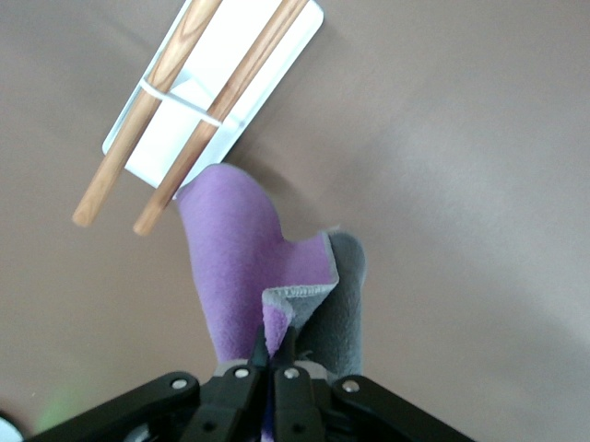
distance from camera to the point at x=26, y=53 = 33.0 centimetres
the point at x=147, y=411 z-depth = 9.8 centimetres
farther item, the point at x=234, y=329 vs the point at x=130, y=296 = the point at x=130, y=296
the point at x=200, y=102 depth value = 35.3 centimetres
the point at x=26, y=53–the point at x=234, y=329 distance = 34.2 centimetres
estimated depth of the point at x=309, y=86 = 35.6 centimetres
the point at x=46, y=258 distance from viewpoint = 42.3 centimetres
